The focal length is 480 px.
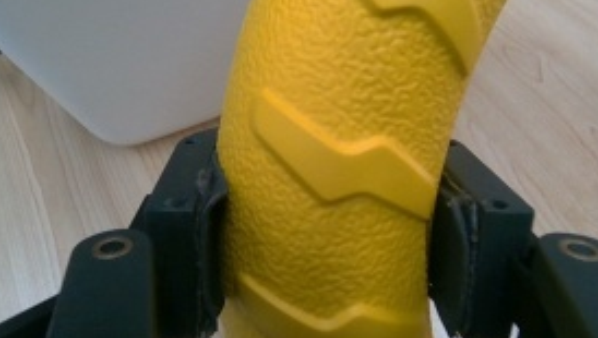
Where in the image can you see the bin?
(110,18)

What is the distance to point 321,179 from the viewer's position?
0.072m

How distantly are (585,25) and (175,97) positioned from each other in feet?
0.821

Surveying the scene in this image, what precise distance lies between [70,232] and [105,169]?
0.142 feet

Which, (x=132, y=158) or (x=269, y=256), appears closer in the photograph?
(x=269, y=256)

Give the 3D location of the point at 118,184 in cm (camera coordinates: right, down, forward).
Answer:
(-11.2, 0.9, 29.0)

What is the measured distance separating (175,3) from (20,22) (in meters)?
0.063

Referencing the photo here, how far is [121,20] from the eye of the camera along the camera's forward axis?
7.87 inches

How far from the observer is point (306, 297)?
78 millimetres

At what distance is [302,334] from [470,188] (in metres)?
0.037

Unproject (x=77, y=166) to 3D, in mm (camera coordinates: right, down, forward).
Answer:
(-144, -1, 301)

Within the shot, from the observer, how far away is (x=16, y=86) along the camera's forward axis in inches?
13.41

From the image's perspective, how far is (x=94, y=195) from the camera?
0.949ft

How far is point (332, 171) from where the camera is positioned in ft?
0.235

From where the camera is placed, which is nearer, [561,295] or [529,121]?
[561,295]

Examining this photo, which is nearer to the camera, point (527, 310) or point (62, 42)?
point (527, 310)

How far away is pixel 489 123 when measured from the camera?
272mm

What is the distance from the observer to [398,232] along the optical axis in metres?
0.077

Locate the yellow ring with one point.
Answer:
(350, 149)
